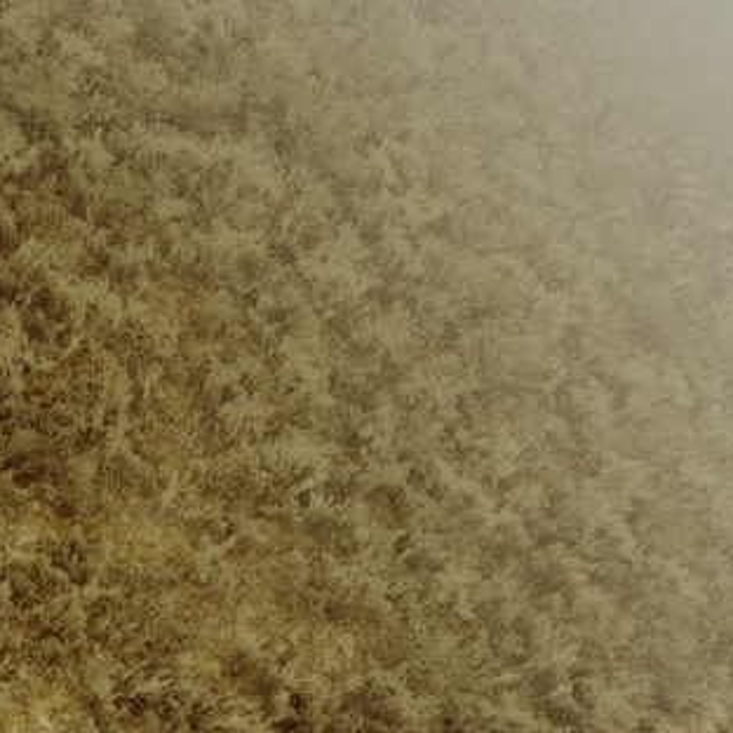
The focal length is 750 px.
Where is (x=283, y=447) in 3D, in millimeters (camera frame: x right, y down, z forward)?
(-618, 580, 5294)

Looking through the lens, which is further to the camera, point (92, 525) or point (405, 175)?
point (405, 175)

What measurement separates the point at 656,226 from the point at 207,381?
9101mm

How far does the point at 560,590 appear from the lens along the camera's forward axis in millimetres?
6365

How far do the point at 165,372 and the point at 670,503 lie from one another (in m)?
4.96

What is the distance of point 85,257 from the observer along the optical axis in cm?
578

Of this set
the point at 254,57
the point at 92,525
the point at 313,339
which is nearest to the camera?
the point at 92,525

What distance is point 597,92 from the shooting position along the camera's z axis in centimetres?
1469

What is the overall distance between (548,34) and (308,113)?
8.56 m

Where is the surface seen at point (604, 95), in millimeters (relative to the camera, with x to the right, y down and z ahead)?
(4035, -4787, 14675)

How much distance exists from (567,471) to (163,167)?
474 cm

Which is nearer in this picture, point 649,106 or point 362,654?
point 362,654

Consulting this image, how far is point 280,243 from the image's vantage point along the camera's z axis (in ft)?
23.3

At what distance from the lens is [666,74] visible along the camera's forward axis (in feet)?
63.3

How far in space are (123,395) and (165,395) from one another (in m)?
0.62

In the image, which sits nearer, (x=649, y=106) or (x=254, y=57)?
(x=254, y=57)

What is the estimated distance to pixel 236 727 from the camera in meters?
3.85

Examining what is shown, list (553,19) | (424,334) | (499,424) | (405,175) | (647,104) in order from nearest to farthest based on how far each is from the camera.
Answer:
(499,424), (424,334), (405,175), (647,104), (553,19)

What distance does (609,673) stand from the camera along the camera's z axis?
19.9ft

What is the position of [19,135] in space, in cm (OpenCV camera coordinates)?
(-271, -181, 552)

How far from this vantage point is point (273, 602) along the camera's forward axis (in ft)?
15.9

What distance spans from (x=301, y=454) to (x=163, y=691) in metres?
1.92

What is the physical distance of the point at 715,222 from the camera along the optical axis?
1332cm
